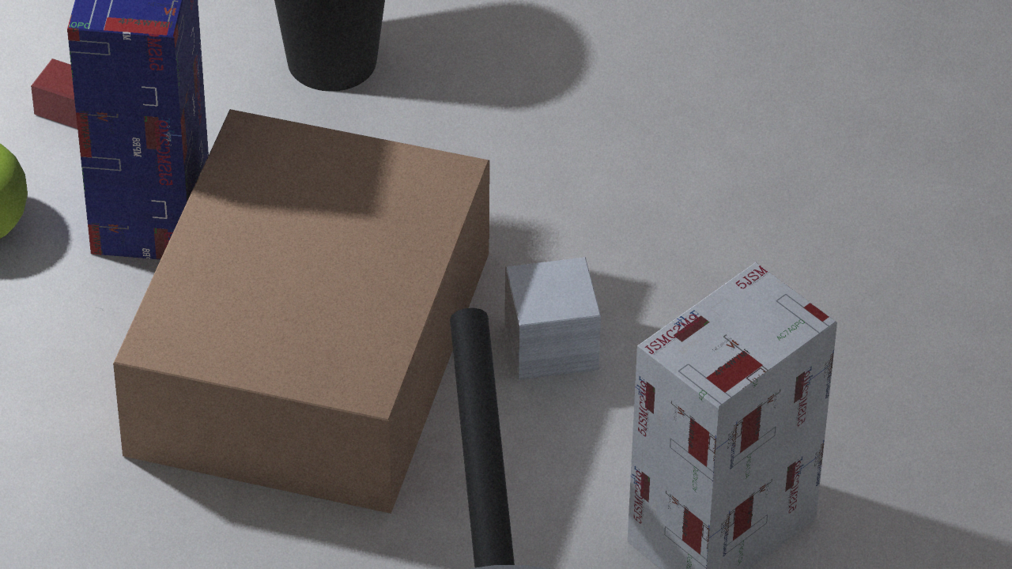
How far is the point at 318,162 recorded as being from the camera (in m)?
2.271

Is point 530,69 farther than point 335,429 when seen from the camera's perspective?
Yes

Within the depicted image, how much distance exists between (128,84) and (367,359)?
224 millimetres

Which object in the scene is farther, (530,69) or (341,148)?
(530,69)

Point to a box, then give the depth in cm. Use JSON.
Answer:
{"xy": [137, 118], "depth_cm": 224.0}

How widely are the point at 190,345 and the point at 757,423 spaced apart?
339mm

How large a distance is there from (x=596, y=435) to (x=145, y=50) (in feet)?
1.152

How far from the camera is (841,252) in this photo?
2339 mm

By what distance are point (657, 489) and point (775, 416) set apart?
8.8cm

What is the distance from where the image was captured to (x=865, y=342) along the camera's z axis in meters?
2.287

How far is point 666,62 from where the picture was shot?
2.455 metres

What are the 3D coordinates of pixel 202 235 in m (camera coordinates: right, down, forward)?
(-0.180, -0.029, 2.228)

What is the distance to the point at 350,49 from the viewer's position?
2.404 metres

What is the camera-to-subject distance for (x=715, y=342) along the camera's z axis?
2.055 metres

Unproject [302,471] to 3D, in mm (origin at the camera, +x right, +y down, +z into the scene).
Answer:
(-119, 109, 2184)

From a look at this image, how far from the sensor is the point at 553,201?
2.367 metres

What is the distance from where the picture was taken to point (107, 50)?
86.68 inches
